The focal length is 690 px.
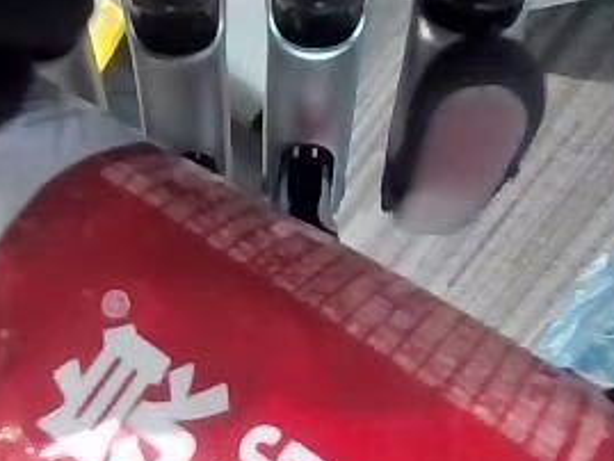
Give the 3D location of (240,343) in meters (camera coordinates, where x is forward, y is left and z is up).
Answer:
(0.073, 0.007, -0.012)

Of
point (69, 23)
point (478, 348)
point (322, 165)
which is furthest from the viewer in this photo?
point (322, 165)

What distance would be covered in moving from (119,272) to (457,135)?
57mm

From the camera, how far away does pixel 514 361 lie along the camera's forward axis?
0.082 m

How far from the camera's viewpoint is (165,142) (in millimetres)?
135

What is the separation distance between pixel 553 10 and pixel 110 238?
3.136 feet

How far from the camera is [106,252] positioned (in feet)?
0.255

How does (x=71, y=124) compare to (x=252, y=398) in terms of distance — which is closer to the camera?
(x=252, y=398)

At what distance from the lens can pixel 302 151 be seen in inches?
5.73

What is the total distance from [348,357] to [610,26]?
0.847m

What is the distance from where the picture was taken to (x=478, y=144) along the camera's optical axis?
0.111 metres

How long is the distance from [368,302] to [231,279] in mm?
16

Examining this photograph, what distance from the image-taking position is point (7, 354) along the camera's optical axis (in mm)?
72

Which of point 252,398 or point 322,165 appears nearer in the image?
point 252,398

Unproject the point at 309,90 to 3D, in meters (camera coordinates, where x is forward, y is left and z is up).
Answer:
(0.135, 0.000, 0.026)

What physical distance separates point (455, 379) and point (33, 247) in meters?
0.050

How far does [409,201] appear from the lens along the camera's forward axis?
4.86 inches

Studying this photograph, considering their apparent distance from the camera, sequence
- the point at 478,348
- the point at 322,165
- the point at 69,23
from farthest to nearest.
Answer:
the point at 322,165 > the point at 478,348 > the point at 69,23

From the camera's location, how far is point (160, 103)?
0.130 m

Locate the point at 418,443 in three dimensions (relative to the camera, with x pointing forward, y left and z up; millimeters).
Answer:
(68, -11, -21)

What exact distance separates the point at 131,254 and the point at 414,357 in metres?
0.034

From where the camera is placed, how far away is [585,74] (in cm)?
81.2
